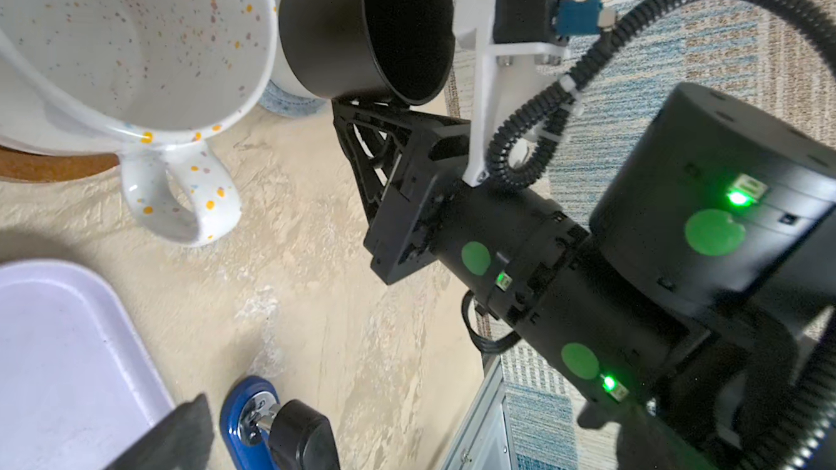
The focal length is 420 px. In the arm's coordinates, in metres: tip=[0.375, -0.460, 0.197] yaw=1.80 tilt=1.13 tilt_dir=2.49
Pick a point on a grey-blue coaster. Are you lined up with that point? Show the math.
Grey-blue coaster: at (290, 102)
Going straight down, the gripper lands at: (69, 347)
Gap right in the image ≈ 0.111 m
Gap up in the image ≈ 0.135 m
Image right, in the arm's axes = (cos(yaw), sin(yaw)) = (cos(1.80), sin(1.80)) = (-0.227, 0.974)
Image up, in the arm's axes = (-sin(yaw), cos(yaw)) = (-0.974, -0.227)
Move = gap right × image right + gap up × image up = 0.111 × (-0.227, 0.974) + 0.135 × (-0.974, -0.227) = (-0.157, 0.077) m
Target = tip + move = (0.375, -0.460) + (-0.157, 0.077) = (0.218, -0.383) m
Length of the move = √((-0.157)² + 0.077²) = 0.175 m
Lined up (within 0.02 m)? 0.175 ≥ 0.02, so no
